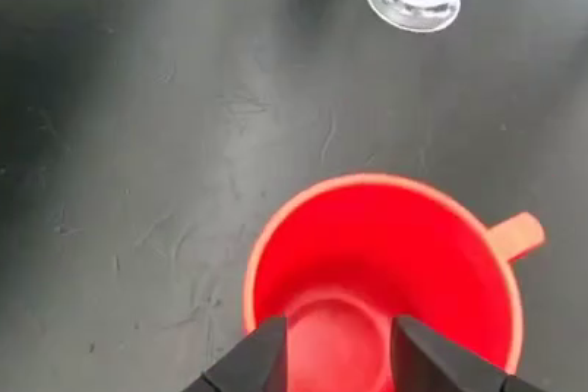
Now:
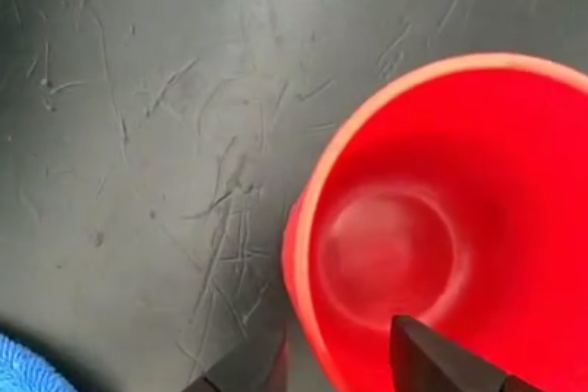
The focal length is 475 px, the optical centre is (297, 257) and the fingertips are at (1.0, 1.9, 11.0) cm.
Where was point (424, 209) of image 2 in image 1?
[354, 308]
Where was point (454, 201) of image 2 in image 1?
[374, 295]
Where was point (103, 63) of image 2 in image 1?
[104, 215]
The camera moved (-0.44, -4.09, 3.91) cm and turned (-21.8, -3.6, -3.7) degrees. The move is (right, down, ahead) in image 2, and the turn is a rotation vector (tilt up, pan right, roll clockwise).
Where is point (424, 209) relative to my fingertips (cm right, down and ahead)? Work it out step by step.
In image 1: (354, 308)
Lens distortion: small
Without the rotation = (354, 308) rotated by (21.8, 3.6, 3.7) degrees = (390, 128)
Disparity in y = 128 - 209 = -81 px
Pixels from centre = 128 - 257 = -129 px
Depth = (focal length * move down - pixels from centre * move ahead) / disparity = (475 * (-4.09) - (-129) * 3.91) / (-81) = (-1942.75 - (-504.39)) / (-81) = -1438.36 / (-81) = 17.8 cm
Right of the camera = (x - centre x) * depth / focal length = (424 - 297) * 17.8 / 475 = 4.8 cm
Down from the camera = (y - centre y) * depth / focal length = (209 - 257) * 17.8 / 475 = -1.8 cm
From the fingertips = (right, down, depth) - fingertips = (4.8, -1.8, 17.8) - (1.0, 1.9, 11.0) = (3.8, -3.7, 6.8) cm
Would closing now pinch that exact spot? no
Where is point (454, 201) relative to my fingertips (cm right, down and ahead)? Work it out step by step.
In image 1: (374, 295)
Lens distortion: small
Without the rotation = (374, 295) rotated by (21.8, 3.6, 3.7) degrees = (413, 115)
Disparity in y = 115 - 201 = -86 px
Pixels from centre = 115 - 257 = -142 px
Depth = (focal length * move down - pixels from centre * move ahead) / disparity = (475 * (-4.09) - (-142) * 3.91) / (-86) = (-1942.75 - (-555.22)) / (-86) = -1387.53 / (-86) = 16.1 cm
Right of the camera = (x - centre x) * depth / focal length = (454 - 297) * 16.1 / 475 = 5.3 cm
Down from the camera = (y - centre y) * depth / focal length = (201 - 257) * 16.1 / 475 = -1.9 cm
From the fingertips = (right, down, depth) - fingertips = (5.3, -1.9, 16.1) - (1.0, 1.9, 11.0) = (4.3, -3.8, 5.1) cm
Would closing now pinch that exact spot? no
